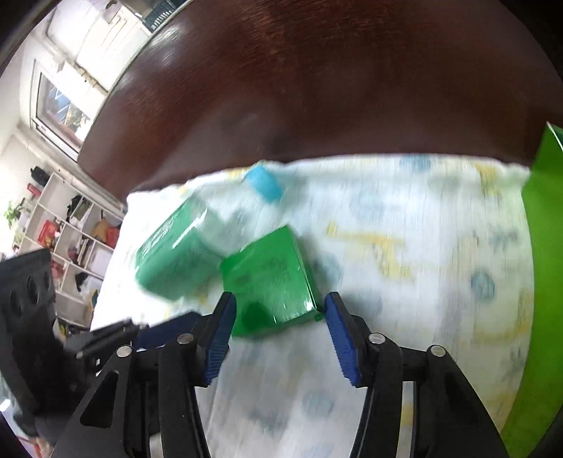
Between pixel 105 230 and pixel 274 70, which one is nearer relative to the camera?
pixel 274 70

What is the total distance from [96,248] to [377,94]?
2.403 meters

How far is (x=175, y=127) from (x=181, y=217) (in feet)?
0.271

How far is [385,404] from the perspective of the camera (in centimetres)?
4.5

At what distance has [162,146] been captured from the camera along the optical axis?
0.180 m

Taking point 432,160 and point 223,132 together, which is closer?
point 432,160

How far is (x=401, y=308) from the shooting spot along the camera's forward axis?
0.105 m

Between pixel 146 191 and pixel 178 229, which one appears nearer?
pixel 178 229

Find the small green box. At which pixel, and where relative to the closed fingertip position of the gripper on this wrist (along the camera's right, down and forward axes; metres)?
[269,278], offset (-0.007, -0.014, -0.001)

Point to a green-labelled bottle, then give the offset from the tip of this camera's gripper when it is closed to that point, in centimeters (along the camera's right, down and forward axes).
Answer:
(175, 261), offset (-7.5, -2.2, 1.2)

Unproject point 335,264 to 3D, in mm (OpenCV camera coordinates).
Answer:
(36, 15, 135)

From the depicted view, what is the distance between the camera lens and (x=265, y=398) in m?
0.114

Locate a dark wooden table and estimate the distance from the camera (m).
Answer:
(316,87), 0.099 m

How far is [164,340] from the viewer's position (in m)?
0.130

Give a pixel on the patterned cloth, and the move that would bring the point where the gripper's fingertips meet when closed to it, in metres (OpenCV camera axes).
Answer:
(422, 246), offset (0.087, -0.033, -0.017)

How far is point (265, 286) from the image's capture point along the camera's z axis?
0.128 metres

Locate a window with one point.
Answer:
(59, 109)

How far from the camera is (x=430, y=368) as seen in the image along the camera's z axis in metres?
0.053

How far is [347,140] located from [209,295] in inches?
6.28

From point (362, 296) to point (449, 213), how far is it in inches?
3.16

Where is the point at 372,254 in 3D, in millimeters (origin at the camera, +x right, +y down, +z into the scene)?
(58, 8, 127)

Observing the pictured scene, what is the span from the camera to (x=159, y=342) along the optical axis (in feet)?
0.419
